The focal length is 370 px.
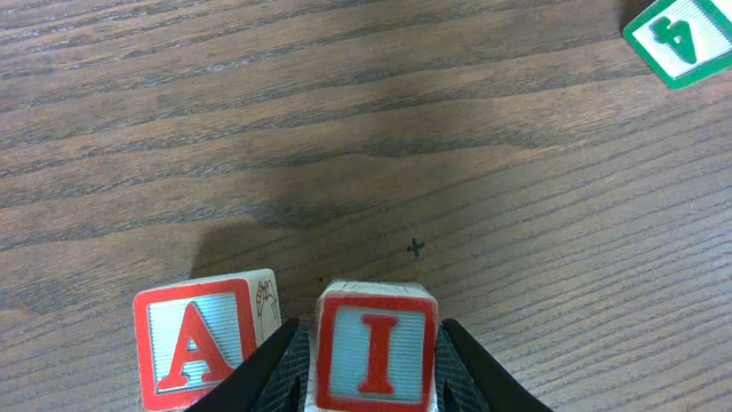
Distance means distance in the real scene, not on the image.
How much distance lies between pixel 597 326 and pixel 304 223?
106 mm

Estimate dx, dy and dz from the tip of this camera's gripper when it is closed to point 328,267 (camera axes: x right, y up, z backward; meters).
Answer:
(-0.013, 0.013, -0.030)

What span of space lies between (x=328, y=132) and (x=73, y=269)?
0.10m

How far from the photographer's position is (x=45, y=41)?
12.8 cm

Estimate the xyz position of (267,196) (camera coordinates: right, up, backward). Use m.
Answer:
(-0.035, 0.003, -0.126)

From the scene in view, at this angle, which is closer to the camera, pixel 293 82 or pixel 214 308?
pixel 214 308

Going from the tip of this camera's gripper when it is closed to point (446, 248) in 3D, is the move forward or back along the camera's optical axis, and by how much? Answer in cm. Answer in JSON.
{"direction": "forward", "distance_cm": 3.2}

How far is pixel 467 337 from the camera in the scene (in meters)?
0.08

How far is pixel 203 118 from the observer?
0.13m

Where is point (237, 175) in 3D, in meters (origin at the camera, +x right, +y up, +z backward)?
(-0.045, 0.010, -0.127)

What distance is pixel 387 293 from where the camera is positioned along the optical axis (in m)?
0.09

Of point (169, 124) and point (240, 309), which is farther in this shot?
point (169, 124)

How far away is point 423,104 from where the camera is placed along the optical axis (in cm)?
13.1

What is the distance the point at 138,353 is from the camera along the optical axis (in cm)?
9.1

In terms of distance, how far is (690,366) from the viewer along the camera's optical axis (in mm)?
126

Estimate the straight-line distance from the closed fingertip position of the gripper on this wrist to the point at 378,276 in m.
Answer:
0.03

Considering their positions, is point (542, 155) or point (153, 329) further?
point (542, 155)

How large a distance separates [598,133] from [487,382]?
0.359 feet

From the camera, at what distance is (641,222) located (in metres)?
0.13

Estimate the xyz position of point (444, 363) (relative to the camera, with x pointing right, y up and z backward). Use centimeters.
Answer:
(1.7, -3.6, -8.4)

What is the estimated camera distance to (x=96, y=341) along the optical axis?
0.12 meters

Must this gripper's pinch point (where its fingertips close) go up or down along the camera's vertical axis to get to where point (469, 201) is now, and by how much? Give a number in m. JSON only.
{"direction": "up", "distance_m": 0.035}

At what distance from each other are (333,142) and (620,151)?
10.3cm

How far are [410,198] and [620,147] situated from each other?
7.9 cm

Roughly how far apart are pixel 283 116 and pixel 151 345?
7.9 cm
